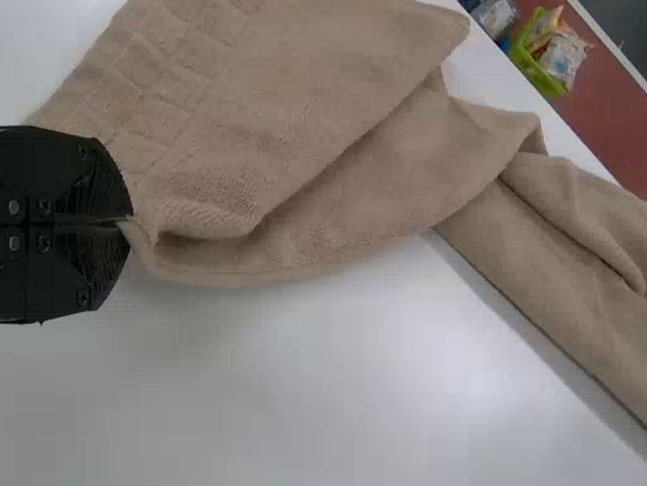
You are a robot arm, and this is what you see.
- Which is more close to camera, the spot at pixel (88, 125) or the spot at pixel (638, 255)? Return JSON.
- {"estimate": "spot at pixel (88, 125)"}
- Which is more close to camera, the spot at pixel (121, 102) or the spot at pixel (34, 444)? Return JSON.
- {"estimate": "spot at pixel (34, 444)"}
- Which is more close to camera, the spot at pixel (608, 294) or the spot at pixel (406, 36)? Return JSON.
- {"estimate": "spot at pixel (406, 36)"}
